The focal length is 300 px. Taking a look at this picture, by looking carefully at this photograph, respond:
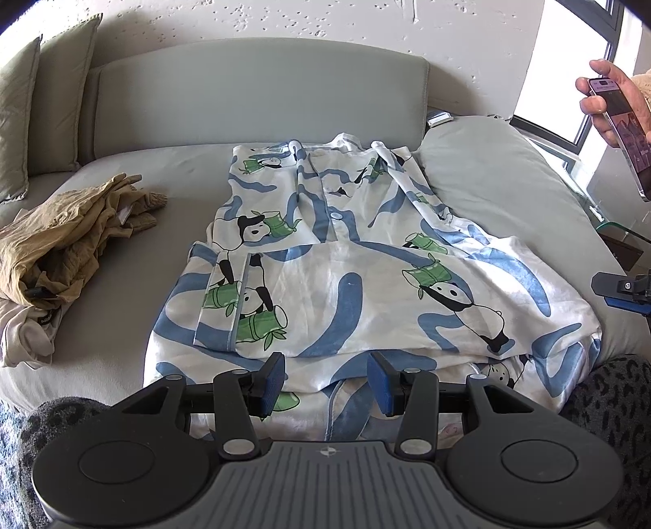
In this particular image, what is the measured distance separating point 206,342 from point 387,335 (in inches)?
5.73

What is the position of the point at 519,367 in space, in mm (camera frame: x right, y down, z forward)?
(197, 84, 261)

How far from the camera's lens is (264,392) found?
93mm

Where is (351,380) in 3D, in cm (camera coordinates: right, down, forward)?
(1.6, 6.9, 21.5)

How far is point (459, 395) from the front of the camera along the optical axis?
0.277 ft

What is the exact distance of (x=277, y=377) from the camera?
0.111 metres

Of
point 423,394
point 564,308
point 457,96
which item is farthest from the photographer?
point 457,96

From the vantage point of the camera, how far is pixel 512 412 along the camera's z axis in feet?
0.233

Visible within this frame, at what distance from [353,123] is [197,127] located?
0.360m

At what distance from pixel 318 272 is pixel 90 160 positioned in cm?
76.2

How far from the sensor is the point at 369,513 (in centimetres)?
4.0

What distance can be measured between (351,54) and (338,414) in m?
0.700

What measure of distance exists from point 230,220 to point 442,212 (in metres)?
0.321

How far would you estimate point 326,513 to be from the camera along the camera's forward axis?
41 millimetres

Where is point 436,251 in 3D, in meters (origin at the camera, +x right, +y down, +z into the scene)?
(0.136, -0.044, 0.369)

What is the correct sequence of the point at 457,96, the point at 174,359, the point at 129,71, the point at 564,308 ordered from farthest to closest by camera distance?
1. the point at 457,96
2. the point at 129,71
3. the point at 564,308
4. the point at 174,359

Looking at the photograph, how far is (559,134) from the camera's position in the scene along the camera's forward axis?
0.817m

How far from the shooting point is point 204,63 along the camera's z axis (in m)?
0.515

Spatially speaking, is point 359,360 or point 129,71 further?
point 129,71

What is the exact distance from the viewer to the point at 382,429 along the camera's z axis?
0.640 ft

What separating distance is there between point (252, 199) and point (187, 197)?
117 millimetres

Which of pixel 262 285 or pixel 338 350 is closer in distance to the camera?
pixel 338 350

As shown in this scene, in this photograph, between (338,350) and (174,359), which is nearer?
(174,359)
